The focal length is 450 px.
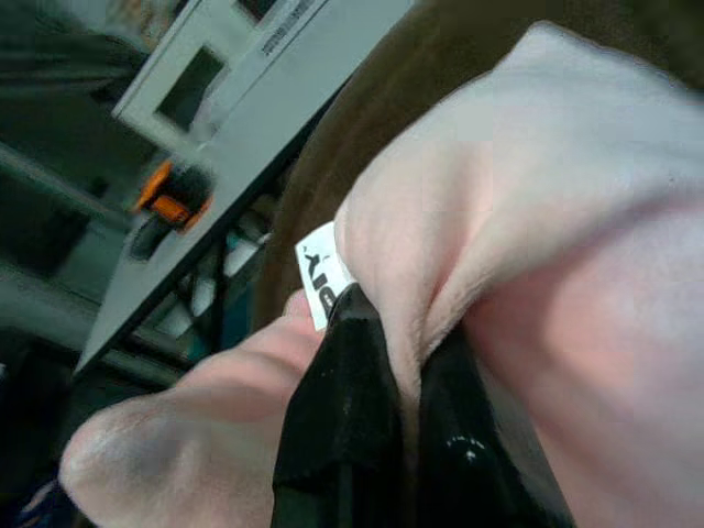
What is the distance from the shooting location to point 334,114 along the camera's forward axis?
514mm

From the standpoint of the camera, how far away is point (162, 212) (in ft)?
2.303

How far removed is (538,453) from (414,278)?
29 millimetres

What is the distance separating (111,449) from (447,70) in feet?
1.510

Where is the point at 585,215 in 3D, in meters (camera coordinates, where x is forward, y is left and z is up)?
(0.073, -0.038, 0.008)

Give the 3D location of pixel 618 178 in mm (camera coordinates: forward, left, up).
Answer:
(73, -43, 14)

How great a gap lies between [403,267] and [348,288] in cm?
2.2

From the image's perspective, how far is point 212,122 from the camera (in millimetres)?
1003

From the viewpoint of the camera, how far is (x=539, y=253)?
0.073 meters

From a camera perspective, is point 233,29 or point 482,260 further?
point 233,29

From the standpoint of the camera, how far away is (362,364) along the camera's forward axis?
0.065 m

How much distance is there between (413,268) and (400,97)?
44.4 centimetres

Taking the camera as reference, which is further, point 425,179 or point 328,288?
point 328,288

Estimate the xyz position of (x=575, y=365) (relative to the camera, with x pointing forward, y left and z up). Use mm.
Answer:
(87, -43, -20)

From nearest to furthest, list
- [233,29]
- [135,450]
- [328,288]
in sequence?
1. [135,450]
2. [328,288]
3. [233,29]

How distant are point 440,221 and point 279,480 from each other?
44mm

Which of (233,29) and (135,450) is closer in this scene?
(135,450)

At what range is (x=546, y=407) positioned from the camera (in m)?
0.086

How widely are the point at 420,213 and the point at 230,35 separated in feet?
3.507

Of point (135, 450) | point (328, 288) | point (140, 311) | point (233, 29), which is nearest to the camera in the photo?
point (135, 450)

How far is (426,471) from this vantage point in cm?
6.0

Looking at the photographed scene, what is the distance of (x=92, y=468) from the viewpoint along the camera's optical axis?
2.67 inches

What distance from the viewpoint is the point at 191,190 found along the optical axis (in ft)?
2.320
